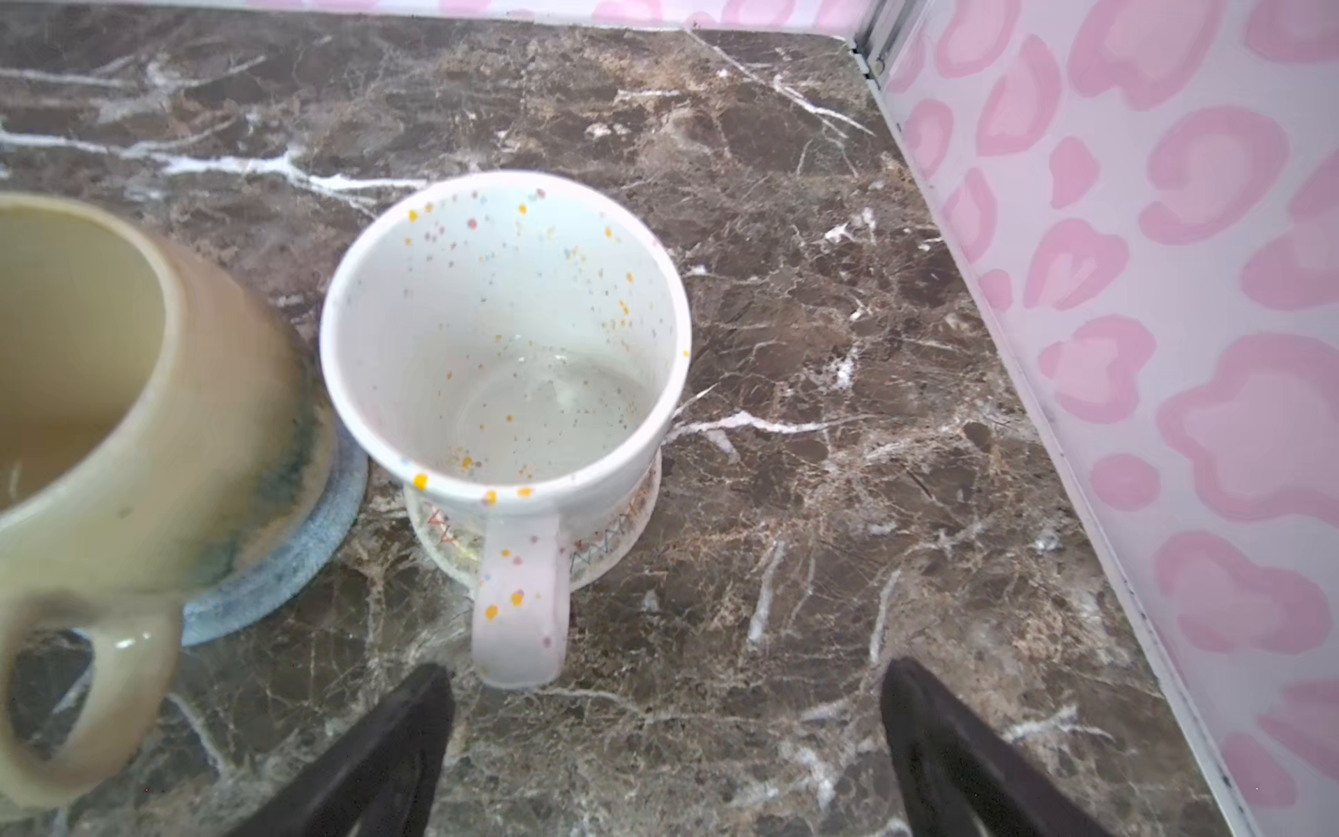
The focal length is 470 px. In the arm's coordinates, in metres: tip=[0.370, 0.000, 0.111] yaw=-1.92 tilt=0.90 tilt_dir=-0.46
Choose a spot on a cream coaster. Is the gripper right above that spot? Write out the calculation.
Cream coaster: at (616, 543)
Going straight down, the gripper lands at: (627, 666)
Error right in the picture ≈ -0.006 m
Error up in the picture ≈ 0.043 m
Picture right, in the arm's axes = (cos(yaw), sin(yaw)) = (cos(-1.92), sin(-1.92)) = (-0.342, -0.940)
Picture up, in the arm's axes = (-sin(yaw), cos(yaw)) = (0.940, -0.342)
Move = error right · picture right + error up · picture up = -0.006 · (-0.342, -0.940) + 0.043 · (0.940, -0.342) = (0.042, -0.009) m
Goal = tip + move = (0.370, 0.000) + (0.042, -0.009) = (0.412, -0.009) m
Distance to move = √(0.042² + (-0.009)²) = 0.043 m
Lined up (within 0.02 m)? 0.043 ≥ 0.02, so no
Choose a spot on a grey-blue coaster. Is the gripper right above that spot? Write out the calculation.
Grey-blue coaster: at (290, 572)
Going straight down, the gripper lands at: (627, 666)
Error right in the picture ≈ -0.125 m
Error up in the picture ≈ 0.031 m
Picture right, in the arm's axes = (cos(yaw), sin(yaw)) = (cos(-1.92), sin(-1.92)) = (-0.342, -0.940)
Picture up, in the arm's axes = (-sin(yaw), cos(yaw)) = (0.940, -0.342)
Move = error right · picture right + error up · picture up = -0.125 · (-0.342, -0.940) + 0.031 · (0.940, -0.342) = (0.072, 0.107) m
Goal = tip + move = (0.370, 0.000) + (0.072, 0.107) = (0.442, 0.107) m
Distance to move = √(0.072² + 0.107²) = 0.129 m
Lined up (within 0.02 m)? 0.129 ≥ 0.02, so no
